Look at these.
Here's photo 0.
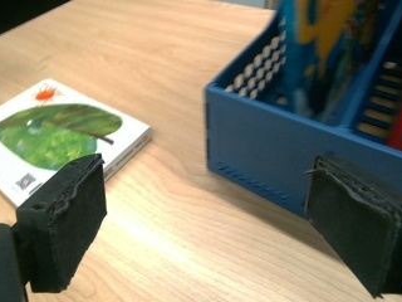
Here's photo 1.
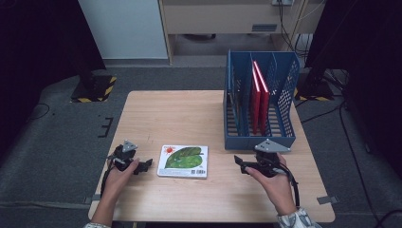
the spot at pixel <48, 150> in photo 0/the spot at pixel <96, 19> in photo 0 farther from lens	the spot at pixel <96, 19> in photo 0
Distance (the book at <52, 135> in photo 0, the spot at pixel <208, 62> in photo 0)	213 mm
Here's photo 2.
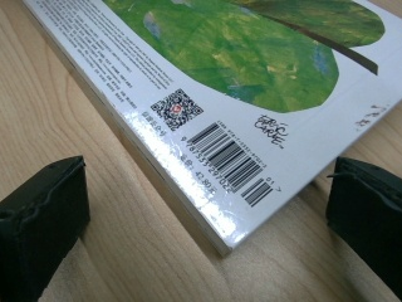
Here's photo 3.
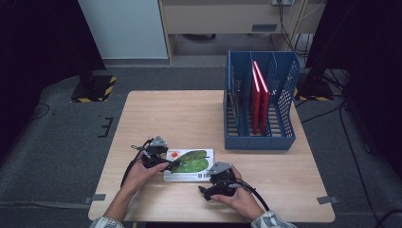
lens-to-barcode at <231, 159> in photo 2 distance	96 mm
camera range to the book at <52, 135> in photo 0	264 mm
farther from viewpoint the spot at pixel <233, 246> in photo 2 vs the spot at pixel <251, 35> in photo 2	the spot at pixel <251, 35> in photo 2
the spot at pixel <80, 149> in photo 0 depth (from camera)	246 mm
